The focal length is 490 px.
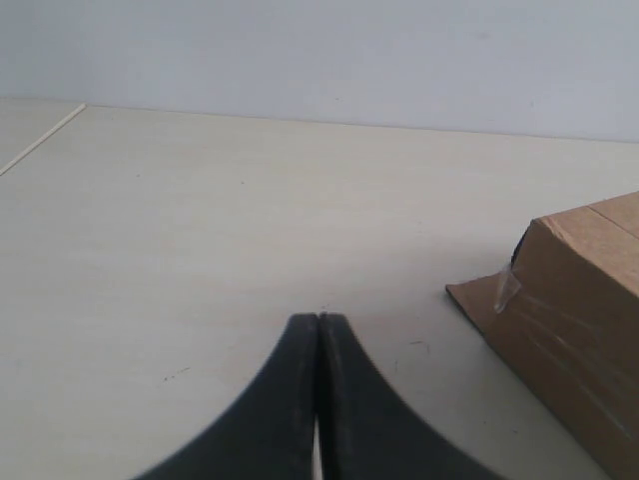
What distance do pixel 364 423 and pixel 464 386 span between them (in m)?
0.271

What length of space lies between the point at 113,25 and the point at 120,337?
41.8cm

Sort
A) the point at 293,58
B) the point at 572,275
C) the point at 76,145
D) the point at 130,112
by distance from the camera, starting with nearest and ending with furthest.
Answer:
the point at 572,275
the point at 76,145
the point at 293,58
the point at 130,112

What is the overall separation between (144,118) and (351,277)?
0.391 metres

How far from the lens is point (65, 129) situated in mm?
606

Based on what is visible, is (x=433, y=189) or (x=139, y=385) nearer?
(x=139, y=385)

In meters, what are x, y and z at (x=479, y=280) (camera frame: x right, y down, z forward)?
(0.131, 0.050, 0.397)

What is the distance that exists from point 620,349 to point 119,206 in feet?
1.354

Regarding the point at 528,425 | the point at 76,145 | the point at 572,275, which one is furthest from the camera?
the point at 76,145

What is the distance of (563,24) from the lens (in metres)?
0.579

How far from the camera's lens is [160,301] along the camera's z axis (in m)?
0.368

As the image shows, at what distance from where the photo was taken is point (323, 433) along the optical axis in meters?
0.097

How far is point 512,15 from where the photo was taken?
574 millimetres

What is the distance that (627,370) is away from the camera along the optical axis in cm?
25.0

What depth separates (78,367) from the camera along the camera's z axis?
317 millimetres

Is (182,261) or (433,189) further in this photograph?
(433,189)

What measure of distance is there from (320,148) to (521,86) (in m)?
0.269

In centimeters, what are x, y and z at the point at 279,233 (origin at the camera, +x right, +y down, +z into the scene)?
(-3.5, 1.4, 44.6)

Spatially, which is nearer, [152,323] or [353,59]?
[152,323]

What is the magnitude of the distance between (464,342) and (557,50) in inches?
16.73

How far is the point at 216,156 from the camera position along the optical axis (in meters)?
0.563

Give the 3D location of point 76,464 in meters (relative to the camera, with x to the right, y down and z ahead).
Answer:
(-0.129, 0.132, 0.266)

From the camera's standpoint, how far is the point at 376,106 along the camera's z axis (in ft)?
2.128
